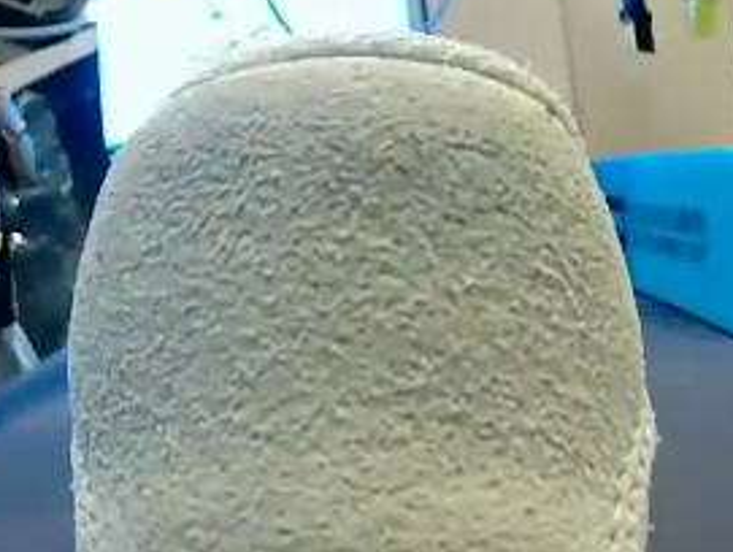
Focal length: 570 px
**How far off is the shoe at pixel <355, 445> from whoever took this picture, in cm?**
It's 5.1 cm away.

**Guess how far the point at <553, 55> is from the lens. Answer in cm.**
206.1 cm, roughly.

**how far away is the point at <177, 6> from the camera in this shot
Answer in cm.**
Approximately 173.6 cm.

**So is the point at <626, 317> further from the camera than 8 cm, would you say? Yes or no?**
no

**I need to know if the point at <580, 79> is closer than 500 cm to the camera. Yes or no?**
yes

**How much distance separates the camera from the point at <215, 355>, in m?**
Estimated at 0.055 m.

